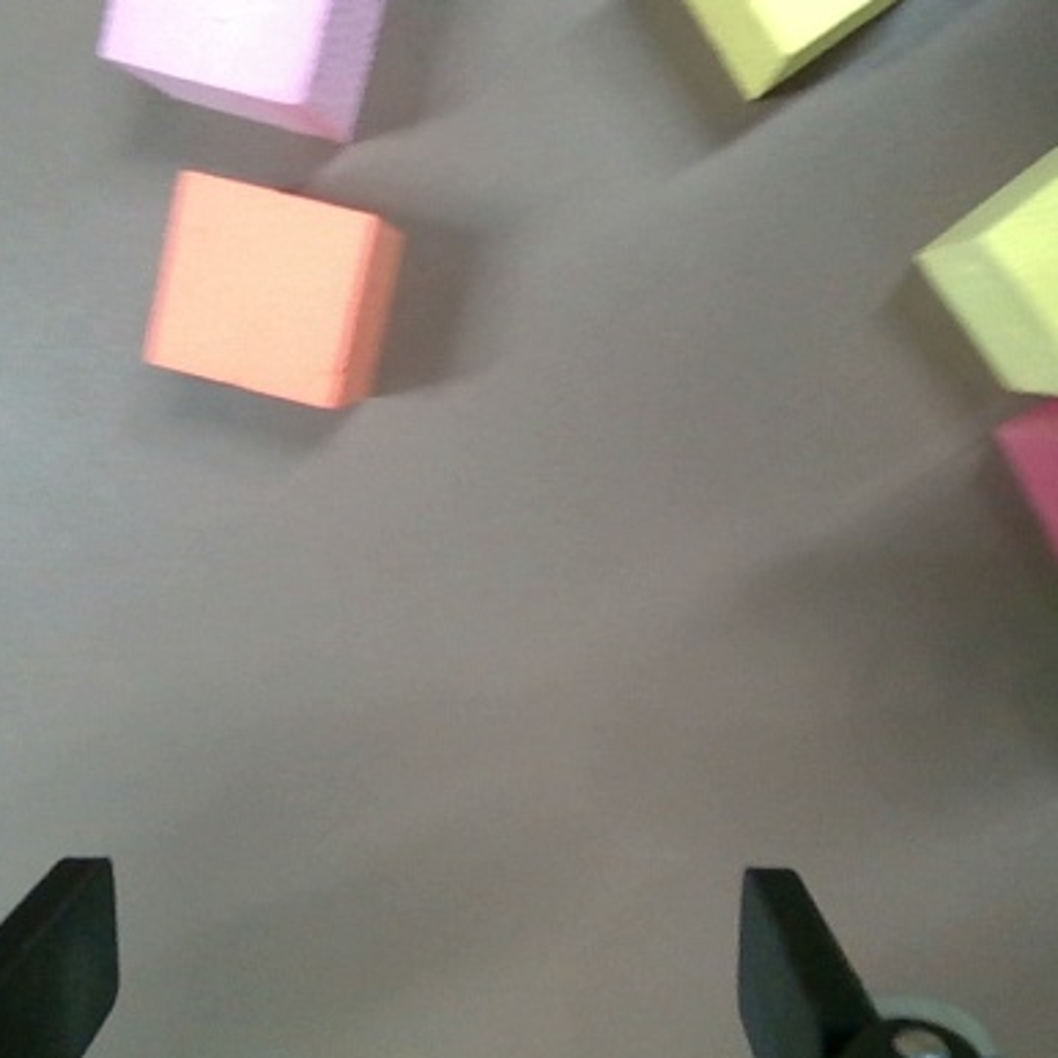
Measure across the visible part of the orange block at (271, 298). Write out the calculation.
Physical size ≈ 5.8 cm
Edges: (250, 387), (295, 198)
Size in pixels = sqrt((295 - 250)^2 + (387 - 198)^2) = 194 px
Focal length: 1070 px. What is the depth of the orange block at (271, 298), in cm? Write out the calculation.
Depth = focal length * physical size / size in pixels = 1070 * 5.8 / 194 = 32.0 cm
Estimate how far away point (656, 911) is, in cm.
41.0
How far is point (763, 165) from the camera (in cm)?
36.1
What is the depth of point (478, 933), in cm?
41.7
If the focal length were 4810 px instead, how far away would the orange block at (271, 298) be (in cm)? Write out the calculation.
Depth = focal length * physical size / size in pixels = 4810 * 5.8 / 194 = 143.8 cm
